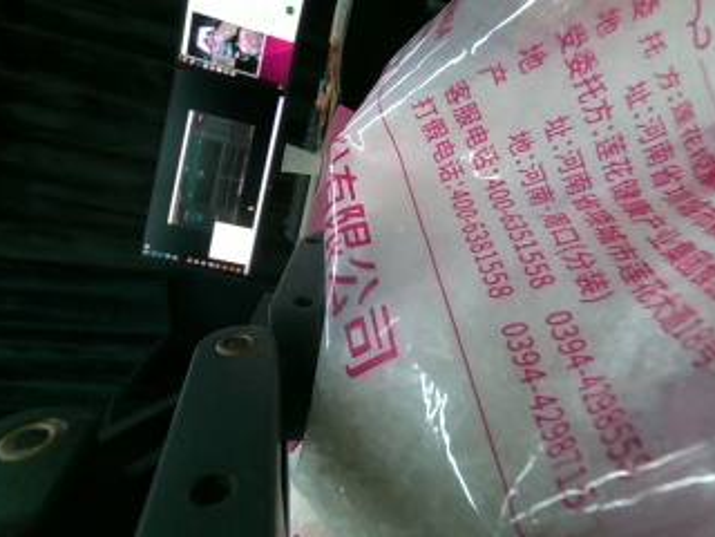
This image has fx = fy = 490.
Operator: From this vantage point, how far off is the spot at <168, 130>?
a. 118.5 centimetres
b. 80.7 centimetres
c. 174.0 centimetres
d. 54.9 centimetres
Robot: c
Operator: Estimate the depth separation of the spot at <275, 124> relative to the spot at <427, 182>.
a. 256.4 centimetres
b. 166.8 centimetres
Robot: b
Operator: What's the distance to the spot at <5, 175> from the camera position?
a. 1137.7 centimetres
b. 345.0 centimetres
c. 190.0 centimetres
d. 626.5 centimetres
Robot: c
Operator: Estimate how far from the lens the spot at <477, 180> is.
a. 20.3 centimetres
b. 2.4 centimetres
c. 9.9 centimetres
d. 4.8 centimetres
Robot: c
